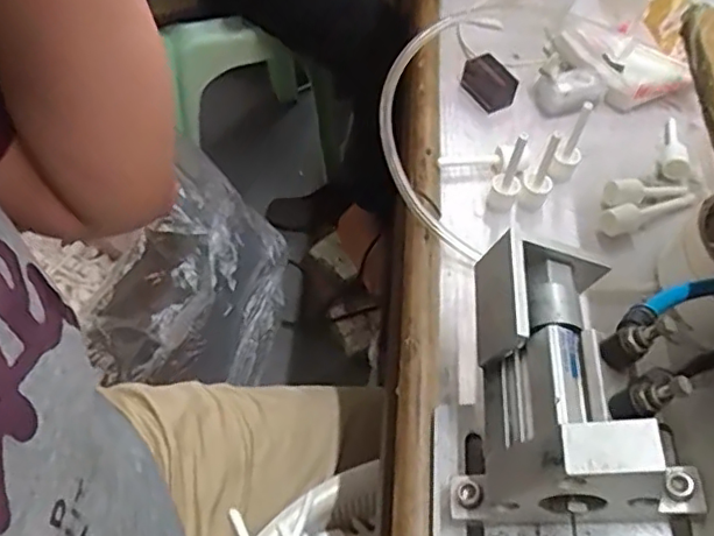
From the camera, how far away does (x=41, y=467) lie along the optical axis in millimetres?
231

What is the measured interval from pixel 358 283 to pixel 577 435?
90.5 centimetres

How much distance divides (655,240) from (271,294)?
0.486 m

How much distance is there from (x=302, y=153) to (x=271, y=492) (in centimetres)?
108.7

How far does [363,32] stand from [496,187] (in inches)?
25.58

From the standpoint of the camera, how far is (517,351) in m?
0.303

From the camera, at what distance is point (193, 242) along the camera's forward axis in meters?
0.763

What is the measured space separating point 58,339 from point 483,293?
191 mm

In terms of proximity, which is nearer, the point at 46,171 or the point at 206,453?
the point at 46,171

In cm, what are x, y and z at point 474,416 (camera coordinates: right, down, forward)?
(6.1, 7.7, 34.7)

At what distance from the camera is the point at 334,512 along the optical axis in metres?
0.528

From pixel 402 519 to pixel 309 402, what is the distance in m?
0.253

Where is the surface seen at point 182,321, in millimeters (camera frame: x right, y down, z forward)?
(-193, 59, 759)

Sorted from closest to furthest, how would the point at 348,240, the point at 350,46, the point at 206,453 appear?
the point at 206,453 → the point at 350,46 → the point at 348,240

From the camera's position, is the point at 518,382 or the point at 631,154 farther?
the point at 631,154

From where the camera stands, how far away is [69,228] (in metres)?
0.322

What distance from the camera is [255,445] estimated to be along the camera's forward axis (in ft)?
1.685

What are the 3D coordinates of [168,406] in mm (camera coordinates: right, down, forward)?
(-139, 102, 505)

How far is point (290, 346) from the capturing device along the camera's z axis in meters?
1.215

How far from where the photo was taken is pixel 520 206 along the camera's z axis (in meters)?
0.461

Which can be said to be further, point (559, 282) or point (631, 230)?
point (631, 230)

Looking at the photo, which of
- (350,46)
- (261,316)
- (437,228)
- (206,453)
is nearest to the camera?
(437,228)

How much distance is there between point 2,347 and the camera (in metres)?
0.225
